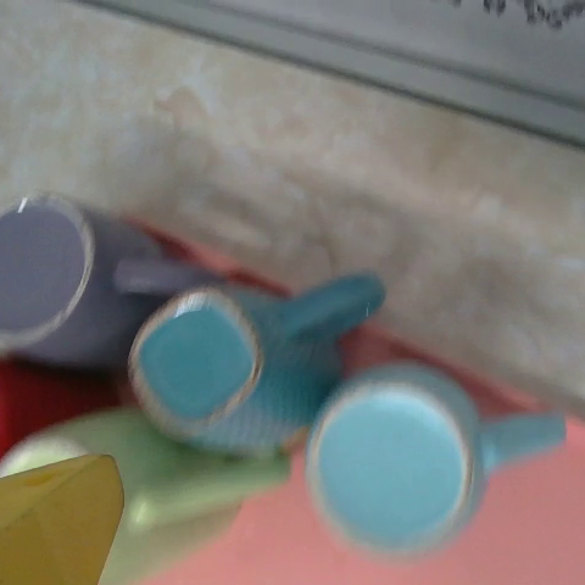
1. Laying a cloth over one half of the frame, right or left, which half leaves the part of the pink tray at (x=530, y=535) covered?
right
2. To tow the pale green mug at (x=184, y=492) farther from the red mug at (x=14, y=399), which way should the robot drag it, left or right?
right
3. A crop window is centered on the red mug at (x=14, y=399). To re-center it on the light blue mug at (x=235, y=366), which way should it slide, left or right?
right
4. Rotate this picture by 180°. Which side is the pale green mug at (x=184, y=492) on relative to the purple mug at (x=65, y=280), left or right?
left
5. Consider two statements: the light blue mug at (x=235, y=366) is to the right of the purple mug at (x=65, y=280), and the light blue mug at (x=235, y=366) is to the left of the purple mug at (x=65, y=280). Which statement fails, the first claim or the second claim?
the second claim
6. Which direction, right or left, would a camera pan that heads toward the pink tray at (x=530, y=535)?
right
